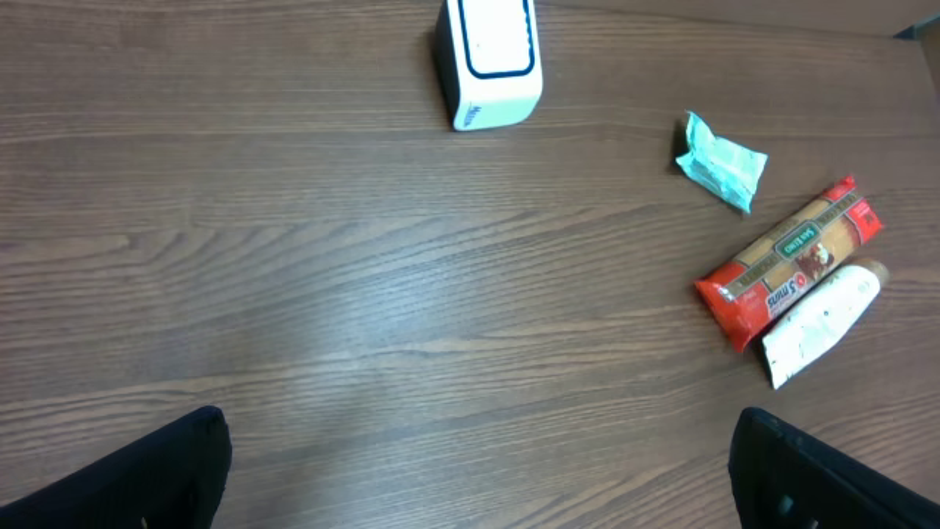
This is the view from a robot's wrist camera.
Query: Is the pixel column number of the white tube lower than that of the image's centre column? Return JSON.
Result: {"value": "no"}
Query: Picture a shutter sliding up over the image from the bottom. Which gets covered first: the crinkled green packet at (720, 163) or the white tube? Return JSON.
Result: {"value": "the white tube"}
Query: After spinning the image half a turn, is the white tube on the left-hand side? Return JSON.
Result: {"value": "yes"}
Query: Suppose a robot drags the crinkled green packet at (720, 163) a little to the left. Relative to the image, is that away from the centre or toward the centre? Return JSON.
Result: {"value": "toward the centre"}
